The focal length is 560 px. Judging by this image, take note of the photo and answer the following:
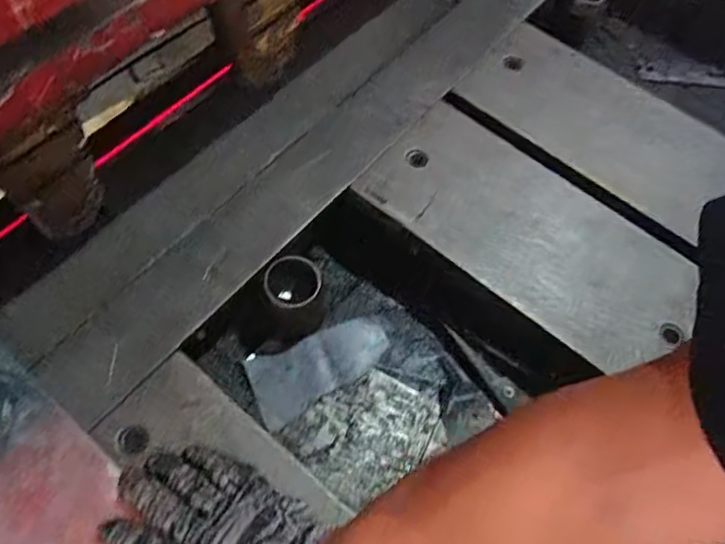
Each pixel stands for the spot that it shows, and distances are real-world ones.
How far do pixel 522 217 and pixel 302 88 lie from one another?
268 millimetres

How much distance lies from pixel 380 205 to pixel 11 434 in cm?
38.7

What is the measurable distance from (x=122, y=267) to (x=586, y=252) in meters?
0.448

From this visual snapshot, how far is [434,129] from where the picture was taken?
624 millimetres

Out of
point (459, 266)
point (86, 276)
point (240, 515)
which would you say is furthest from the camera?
point (459, 266)

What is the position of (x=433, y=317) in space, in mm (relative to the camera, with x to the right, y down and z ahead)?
(75, 48, 603)

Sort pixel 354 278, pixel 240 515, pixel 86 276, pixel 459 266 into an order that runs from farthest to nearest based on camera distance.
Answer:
pixel 354 278 > pixel 459 266 > pixel 86 276 > pixel 240 515

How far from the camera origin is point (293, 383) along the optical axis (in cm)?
57.1

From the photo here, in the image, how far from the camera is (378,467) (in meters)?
0.537

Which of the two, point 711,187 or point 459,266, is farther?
point 711,187

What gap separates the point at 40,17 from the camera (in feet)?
1.124

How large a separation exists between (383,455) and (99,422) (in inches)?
10.17

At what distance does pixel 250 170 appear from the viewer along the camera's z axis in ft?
1.868

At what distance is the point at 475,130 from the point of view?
0.633m

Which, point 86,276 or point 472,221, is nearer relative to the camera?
point 86,276

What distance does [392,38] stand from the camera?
638mm

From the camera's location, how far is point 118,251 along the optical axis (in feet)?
1.667

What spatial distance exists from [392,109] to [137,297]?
1.098 feet

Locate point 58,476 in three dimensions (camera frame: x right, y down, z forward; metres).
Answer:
(-0.240, 0.161, 0.434)

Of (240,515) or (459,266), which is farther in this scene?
(459,266)

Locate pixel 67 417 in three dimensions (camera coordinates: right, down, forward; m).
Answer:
(-0.242, 0.119, 0.451)

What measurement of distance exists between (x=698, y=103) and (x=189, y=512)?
2.856 feet

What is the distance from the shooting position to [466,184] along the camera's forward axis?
23.69 inches
